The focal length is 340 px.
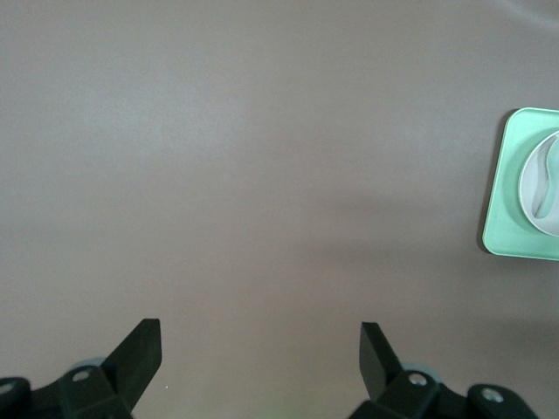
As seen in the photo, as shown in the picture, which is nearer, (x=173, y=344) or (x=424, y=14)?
(x=424, y=14)

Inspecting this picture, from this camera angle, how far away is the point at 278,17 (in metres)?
0.555

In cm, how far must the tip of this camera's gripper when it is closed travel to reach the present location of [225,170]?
45.8

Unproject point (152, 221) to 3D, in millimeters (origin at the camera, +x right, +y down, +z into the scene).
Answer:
(-232, 14, 603)

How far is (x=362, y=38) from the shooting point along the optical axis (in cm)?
56.4

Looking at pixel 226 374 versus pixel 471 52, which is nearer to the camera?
pixel 471 52

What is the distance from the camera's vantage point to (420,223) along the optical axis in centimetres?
61.6

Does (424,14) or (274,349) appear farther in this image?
(274,349)

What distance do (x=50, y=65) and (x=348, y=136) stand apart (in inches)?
20.29

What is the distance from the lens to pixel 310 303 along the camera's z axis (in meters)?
0.633

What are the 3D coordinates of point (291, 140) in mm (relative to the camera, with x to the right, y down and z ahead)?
(16, -125, 587)

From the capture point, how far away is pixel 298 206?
1.985 ft

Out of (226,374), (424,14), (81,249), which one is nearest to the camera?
(424,14)

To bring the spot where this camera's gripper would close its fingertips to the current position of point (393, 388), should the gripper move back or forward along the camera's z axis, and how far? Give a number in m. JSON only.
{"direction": "back", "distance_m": 0.060}

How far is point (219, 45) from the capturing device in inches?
22.04

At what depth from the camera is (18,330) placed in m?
0.629

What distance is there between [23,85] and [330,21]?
1.722ft

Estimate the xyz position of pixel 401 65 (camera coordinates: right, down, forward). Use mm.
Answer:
(203, -252, 572)

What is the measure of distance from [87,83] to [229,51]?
0.244m

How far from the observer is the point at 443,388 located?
0.109m

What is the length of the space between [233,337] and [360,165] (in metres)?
0.396

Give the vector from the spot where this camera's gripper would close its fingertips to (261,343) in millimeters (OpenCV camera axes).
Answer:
(-29, 186, 479)

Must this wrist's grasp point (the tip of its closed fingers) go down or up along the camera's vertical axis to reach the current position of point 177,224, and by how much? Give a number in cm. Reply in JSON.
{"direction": "up", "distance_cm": 4.2}

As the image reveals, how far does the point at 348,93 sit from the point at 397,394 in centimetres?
54.9

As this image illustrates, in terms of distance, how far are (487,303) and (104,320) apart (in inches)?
28.64

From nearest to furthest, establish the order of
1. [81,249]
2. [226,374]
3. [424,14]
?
[424,14] < [81,249] < [226,374]

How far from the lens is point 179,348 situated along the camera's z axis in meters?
0.642
